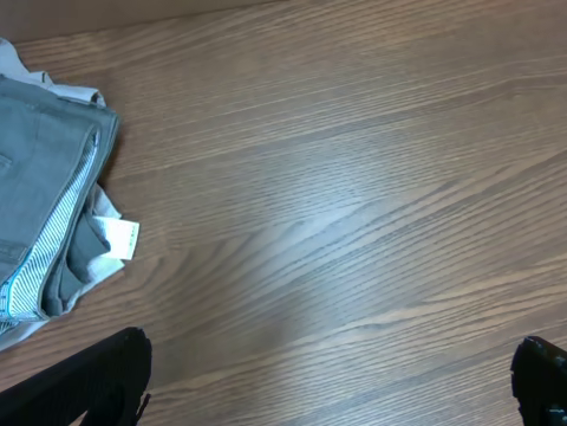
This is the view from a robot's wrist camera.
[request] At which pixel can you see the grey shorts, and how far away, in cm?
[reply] (14, 201), 30.2 cm
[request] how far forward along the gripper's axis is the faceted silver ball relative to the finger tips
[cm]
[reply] can't see any faceted silver ball
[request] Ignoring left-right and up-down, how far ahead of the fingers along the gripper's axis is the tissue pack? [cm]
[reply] can't see any tissue pack
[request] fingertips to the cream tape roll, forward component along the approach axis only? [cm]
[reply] not in this picture
